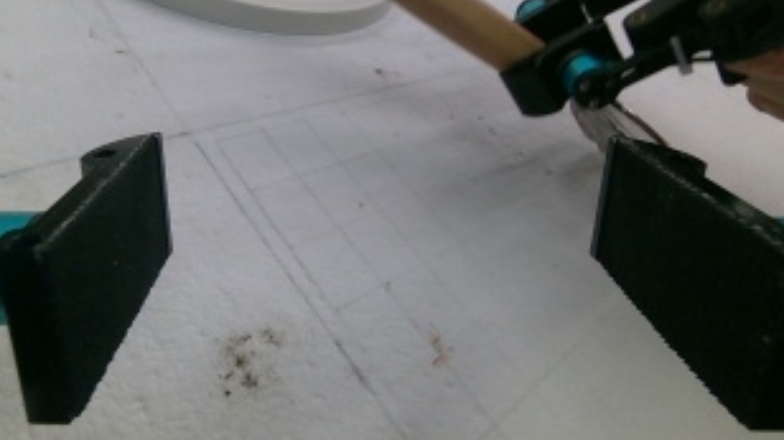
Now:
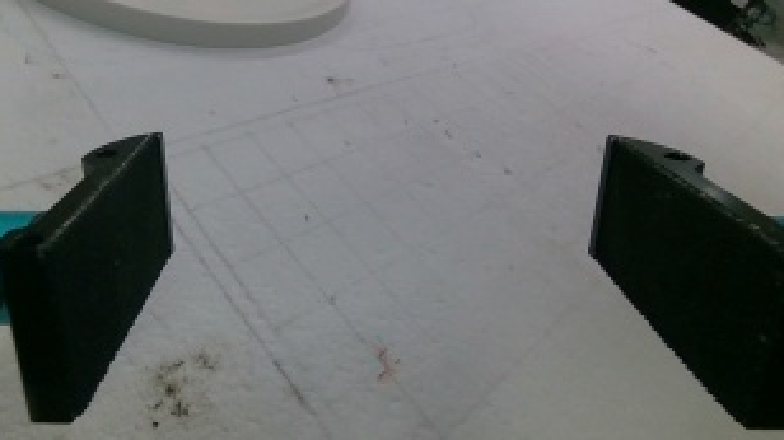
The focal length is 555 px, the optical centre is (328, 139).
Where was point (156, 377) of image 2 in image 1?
[226, 349]
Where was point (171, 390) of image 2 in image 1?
[241, 362]
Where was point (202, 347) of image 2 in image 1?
[267, 323]
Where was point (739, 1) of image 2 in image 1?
hidden
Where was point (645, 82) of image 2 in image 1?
[680, 92]
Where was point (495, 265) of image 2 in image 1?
[540, 262]
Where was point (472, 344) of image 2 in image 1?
[520, 337]
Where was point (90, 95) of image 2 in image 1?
[152, 72]
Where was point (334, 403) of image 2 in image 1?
[393, 384]
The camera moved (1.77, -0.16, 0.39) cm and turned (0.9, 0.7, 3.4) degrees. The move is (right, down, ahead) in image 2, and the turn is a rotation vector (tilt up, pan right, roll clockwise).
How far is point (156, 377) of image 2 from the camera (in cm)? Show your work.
Match in image 1: (226, 349)
Lens distortion: small
Corrected for the turn = (226, 349) rotated by (-0.9, -0.7, -3.4) degrees = (231, 365)
Shift in x = 231 - 156 = 75 px
Pixels from centre = 231 - 328 = -97 px
Depth = (focal length * move right - pixels from centre * move ahead) / shift = (555 * 1.77 - (-97) * 0.39) / 75 = (982.35 - (-37.83)) / 75 = 1020.18 / 75 = 13.6 cm
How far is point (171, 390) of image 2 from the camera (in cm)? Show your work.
Match in image 1: (241, 362)
Lens distortion: small
Corrected for the turn = (241, 362) rotated by (-0.9, -0.7, -3.4) degrees = (247, 378)
Shift in x = 247 - 171 = 76 px
Pixels from centre = 247 - 328 = -81 px
Depth = (focal length * move right - pixels from centre * move ahead) / shift = (555 * 1.77 - (-81) * 0.39) / 76 = (982.35 - (-31.59)) / 76 = 1013.94 / 76 = 13.3 cm
